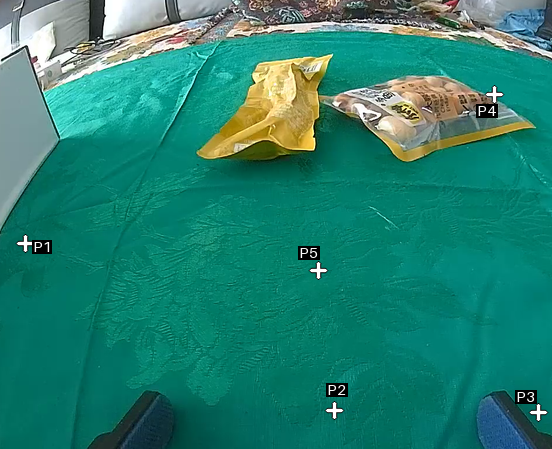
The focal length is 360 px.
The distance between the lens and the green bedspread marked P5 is 14.3cm.
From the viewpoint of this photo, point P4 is 27.2cm away.
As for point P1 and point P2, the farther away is point P1.
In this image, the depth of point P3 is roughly 8.6cm.
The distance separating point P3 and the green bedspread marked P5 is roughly 10.2cm.
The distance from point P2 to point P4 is 30.7cm.
